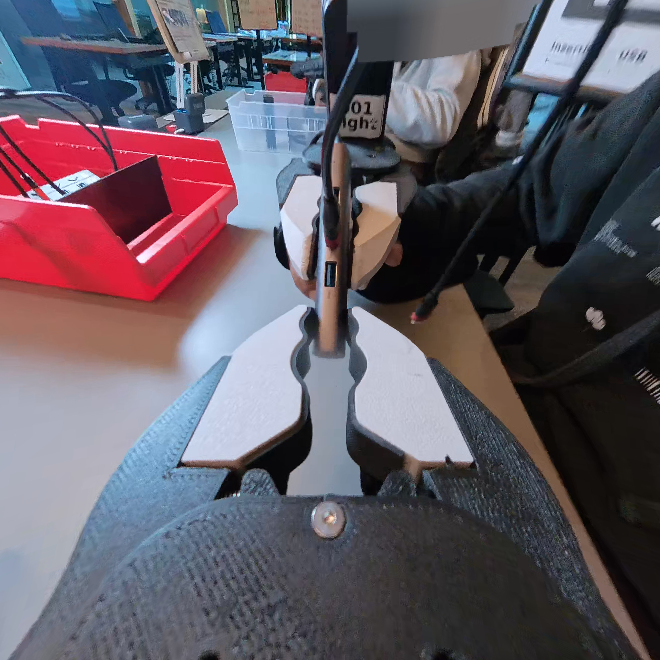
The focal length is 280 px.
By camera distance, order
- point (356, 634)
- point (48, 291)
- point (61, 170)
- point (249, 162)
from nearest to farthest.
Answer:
point (356, 634) → point (48, 291) → point (61, 170) → point (249, 162)

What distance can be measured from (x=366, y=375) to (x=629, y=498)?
0.663 feet

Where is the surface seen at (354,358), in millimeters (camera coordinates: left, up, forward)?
(-9, -10, 102)

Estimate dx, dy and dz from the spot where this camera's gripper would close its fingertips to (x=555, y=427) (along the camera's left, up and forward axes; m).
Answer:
(-0.173, -0.084, 0.068)

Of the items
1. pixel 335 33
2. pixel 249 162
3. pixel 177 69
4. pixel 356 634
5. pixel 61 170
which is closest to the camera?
pixel 356 634

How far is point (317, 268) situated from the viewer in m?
0.133

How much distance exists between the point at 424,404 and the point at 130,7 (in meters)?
6.042

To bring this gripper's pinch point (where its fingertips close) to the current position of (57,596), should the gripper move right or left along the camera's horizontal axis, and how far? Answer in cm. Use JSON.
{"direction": "left", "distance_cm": 4.3}

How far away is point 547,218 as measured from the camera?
301 millimetres

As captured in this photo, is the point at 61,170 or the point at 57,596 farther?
the point at 61,170

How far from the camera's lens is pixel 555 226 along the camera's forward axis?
298mm

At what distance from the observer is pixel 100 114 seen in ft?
9.164

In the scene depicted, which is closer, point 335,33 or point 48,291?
point 335,33

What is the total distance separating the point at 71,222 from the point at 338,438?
0.869 feet

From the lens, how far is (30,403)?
207mm

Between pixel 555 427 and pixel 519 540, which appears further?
pixel 555 427

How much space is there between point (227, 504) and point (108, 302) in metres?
0.319

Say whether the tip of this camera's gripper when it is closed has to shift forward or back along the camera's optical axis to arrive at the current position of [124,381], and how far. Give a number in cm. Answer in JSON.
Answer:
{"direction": "forward", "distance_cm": 8.0}

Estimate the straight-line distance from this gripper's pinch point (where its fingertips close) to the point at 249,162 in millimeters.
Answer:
656

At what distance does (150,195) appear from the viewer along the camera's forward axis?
0.368 meters

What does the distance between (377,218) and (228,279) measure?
0.725ft

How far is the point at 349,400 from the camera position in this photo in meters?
0.079

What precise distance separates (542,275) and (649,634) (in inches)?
73.84

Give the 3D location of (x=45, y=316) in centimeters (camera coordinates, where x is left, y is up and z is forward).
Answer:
(27.4, 1.3, 26.7)

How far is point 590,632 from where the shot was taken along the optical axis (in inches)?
1.61

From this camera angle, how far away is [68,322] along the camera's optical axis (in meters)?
0.263

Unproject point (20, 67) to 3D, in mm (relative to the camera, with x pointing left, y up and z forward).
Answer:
(4580, 3878, 4097)
